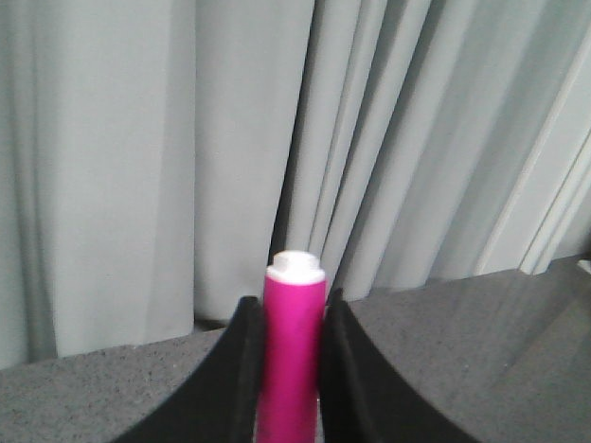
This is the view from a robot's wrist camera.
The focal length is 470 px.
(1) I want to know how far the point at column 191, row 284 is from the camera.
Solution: roughly 45.7 centimeters
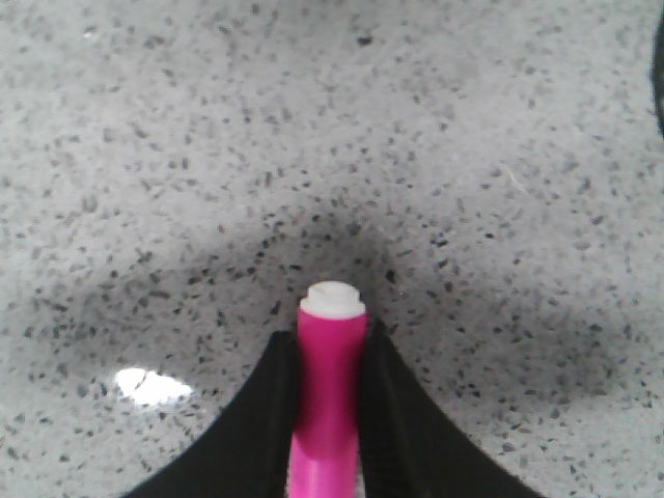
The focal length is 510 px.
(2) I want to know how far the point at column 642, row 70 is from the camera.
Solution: roughly 11.9 centimeters
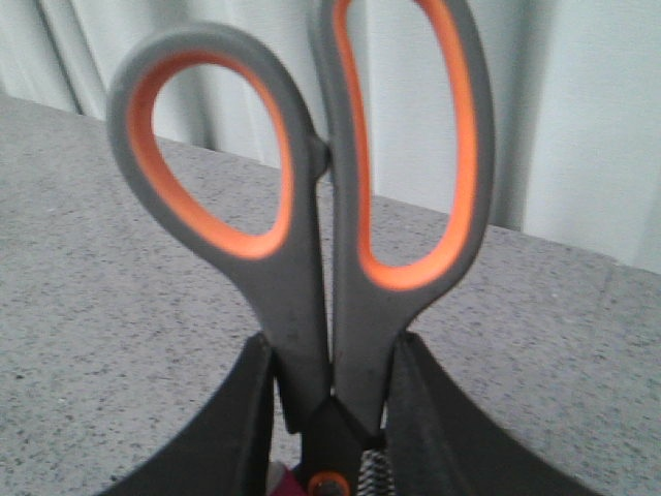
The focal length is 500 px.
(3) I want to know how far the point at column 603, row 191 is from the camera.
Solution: roughly 31.2 centimeters
